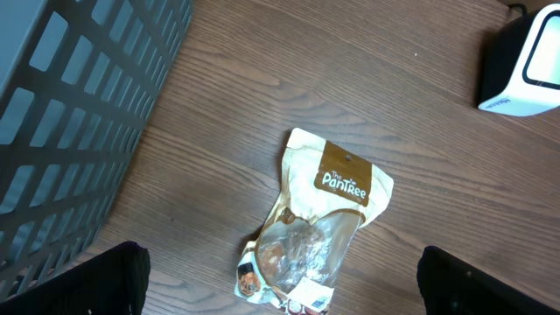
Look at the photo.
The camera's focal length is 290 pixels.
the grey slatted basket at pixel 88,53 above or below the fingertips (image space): above
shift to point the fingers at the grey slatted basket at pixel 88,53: left by 110 millimeters / up by 55 millimeters
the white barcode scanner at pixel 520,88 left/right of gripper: right
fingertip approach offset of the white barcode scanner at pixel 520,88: 288 millimeters
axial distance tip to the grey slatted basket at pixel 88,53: 101 millimeters
